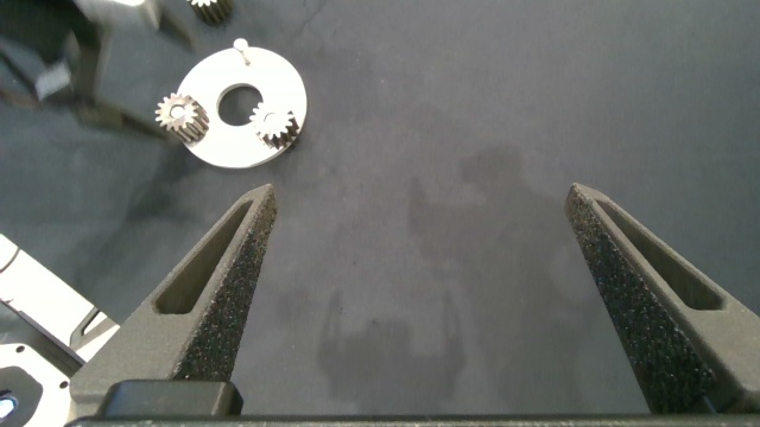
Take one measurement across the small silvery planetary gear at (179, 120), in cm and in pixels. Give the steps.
True span ≈ 3.7 cm
Opposite edges: (173, 132), (192, 100)
Span in the image = sqrt((192 - 173)^2 + (132 - 100)^2) = 37 px
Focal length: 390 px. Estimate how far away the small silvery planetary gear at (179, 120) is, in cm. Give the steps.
Depth = focal length * true span / span in the image = 390 * 3.7 / 37 = 39.0 cm
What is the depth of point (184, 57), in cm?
42.3
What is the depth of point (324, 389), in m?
0.344
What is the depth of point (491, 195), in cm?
38.4
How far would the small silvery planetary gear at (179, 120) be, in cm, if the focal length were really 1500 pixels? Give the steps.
Depth = focal length * true span / span in the image = 1500 * 3.7 / 37 = 150.0 cm
